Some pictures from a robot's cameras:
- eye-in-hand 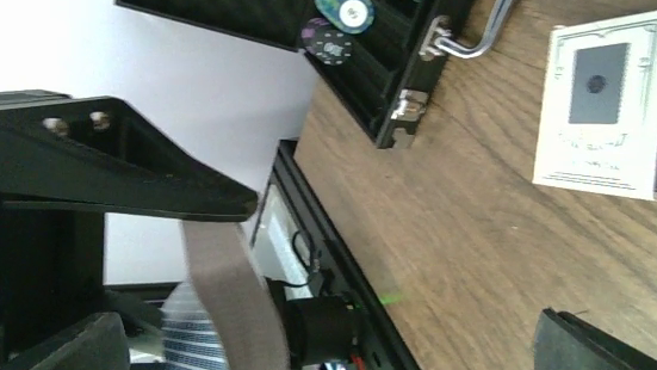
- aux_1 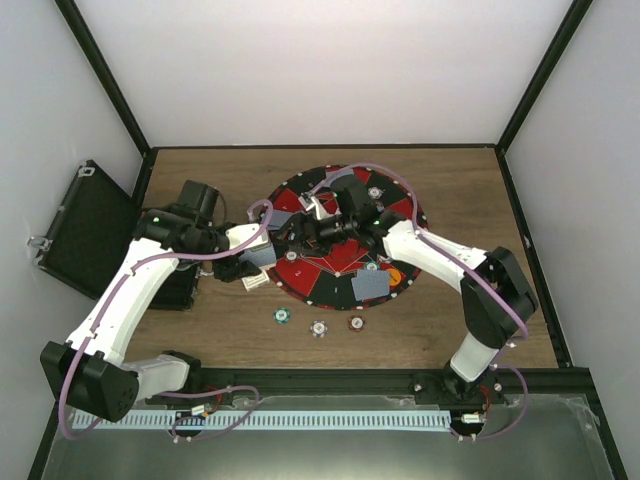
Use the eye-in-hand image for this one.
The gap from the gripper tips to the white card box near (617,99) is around 0.21 m.
